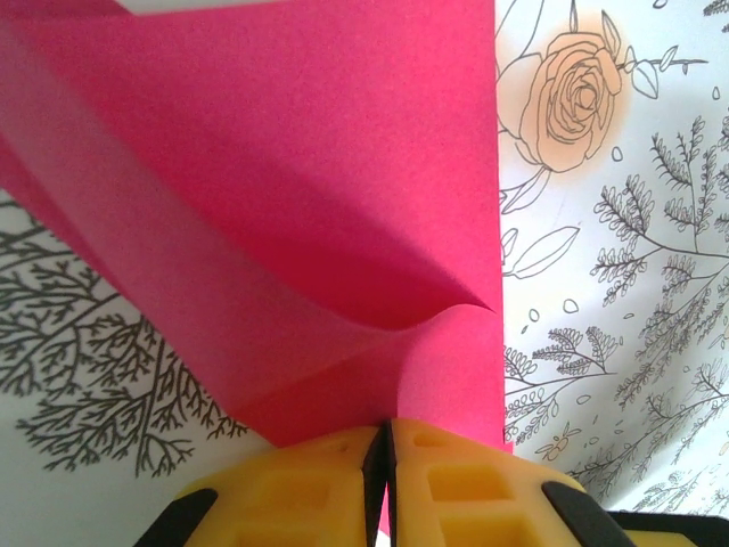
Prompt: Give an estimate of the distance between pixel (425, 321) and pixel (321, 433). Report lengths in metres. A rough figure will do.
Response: 0.03 metres

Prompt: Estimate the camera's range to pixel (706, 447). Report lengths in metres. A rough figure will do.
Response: 0.20 metres

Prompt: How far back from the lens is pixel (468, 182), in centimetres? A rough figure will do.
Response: 8 centimetres

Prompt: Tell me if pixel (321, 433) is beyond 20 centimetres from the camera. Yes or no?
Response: No

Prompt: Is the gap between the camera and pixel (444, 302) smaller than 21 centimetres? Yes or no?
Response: Yes

